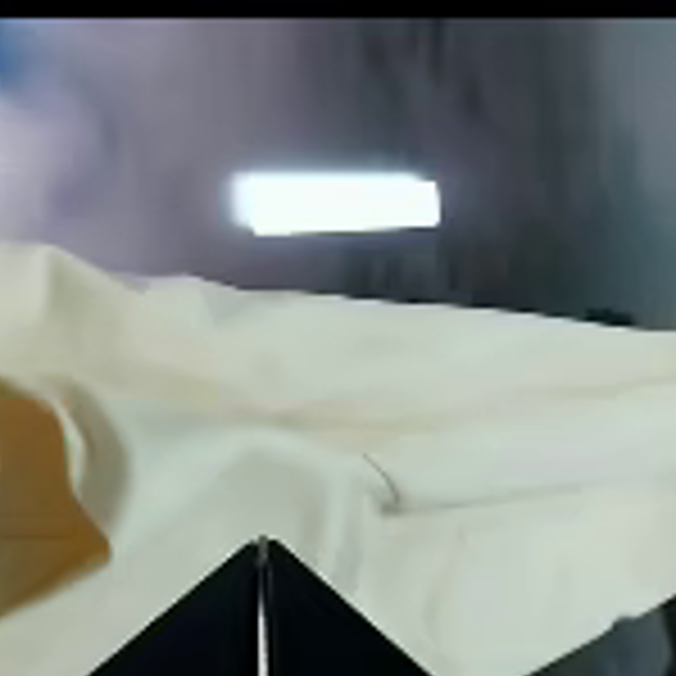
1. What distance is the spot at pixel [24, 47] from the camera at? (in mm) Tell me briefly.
Somewhere near 348 mm.
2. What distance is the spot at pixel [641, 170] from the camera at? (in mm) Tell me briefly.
Somewhere near 732 mm.
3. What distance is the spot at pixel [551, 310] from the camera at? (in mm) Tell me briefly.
Somewhere near 636 mm.
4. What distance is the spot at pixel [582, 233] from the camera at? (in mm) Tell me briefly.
Somewhere near 668 mm.
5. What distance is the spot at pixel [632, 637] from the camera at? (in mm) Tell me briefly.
Somewhere near 737 mm.
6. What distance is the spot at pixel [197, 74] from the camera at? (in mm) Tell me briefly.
Somewhere near 409 mm.
